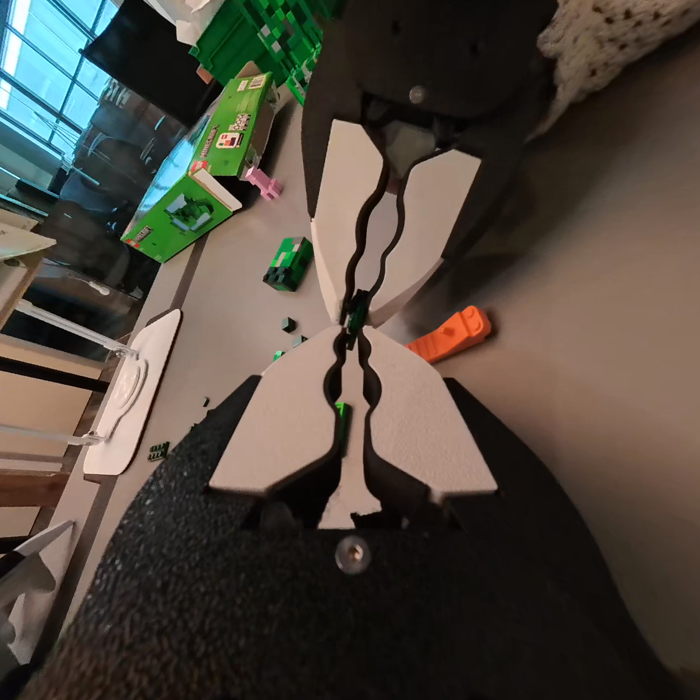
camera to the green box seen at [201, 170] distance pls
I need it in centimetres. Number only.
37.8
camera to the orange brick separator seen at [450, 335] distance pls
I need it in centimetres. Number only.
15.1
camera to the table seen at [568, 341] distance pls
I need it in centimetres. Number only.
12.7
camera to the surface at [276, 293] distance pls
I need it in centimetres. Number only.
28.9
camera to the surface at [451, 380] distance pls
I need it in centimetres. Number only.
9.5
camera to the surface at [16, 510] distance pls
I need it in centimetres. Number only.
248.3
